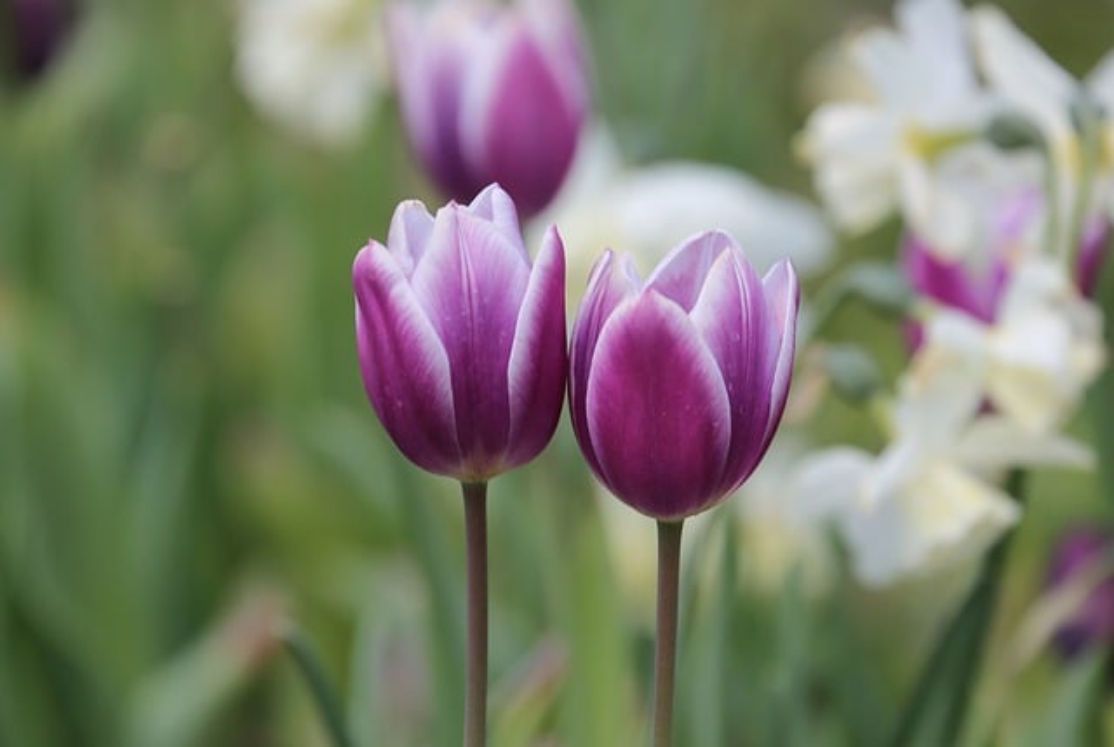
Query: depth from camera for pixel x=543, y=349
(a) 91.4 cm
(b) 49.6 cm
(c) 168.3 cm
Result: (b) 49.6 cm
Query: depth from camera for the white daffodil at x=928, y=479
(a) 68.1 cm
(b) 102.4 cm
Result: (a) 68.1 cm
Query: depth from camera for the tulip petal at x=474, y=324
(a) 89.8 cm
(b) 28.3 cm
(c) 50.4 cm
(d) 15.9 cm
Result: (c) 50.4 cm
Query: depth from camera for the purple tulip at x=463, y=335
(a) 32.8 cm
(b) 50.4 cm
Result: (b) 50.4 cm
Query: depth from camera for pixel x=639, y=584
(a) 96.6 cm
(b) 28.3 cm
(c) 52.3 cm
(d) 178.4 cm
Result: (a) 96.6 cm
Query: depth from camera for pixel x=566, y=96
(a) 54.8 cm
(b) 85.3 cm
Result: (b) 85.3 cm
